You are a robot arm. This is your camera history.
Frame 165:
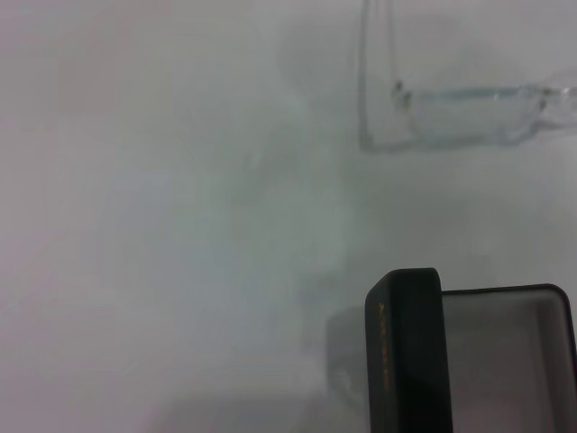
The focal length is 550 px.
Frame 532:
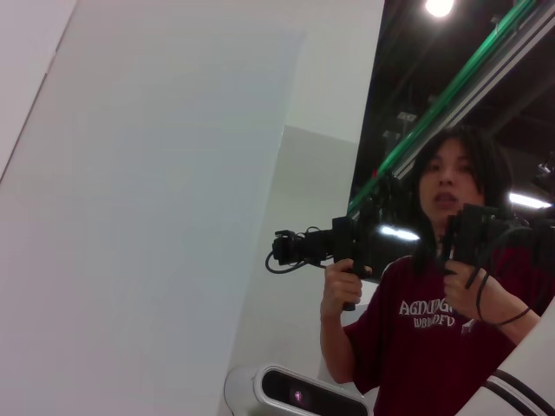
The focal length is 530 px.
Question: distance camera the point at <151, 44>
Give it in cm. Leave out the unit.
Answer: 90.5

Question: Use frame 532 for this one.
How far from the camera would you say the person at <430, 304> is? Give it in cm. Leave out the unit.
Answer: 101.2

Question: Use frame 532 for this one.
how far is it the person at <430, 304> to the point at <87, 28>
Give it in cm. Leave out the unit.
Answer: 78.7

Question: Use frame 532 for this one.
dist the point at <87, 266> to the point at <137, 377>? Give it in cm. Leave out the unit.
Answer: 17.6

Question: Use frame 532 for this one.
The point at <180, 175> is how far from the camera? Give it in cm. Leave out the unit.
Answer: 84.9

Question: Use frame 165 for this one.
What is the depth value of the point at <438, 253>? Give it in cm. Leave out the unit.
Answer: 27.5

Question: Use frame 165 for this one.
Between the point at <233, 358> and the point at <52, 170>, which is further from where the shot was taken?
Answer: point at <52, 170>

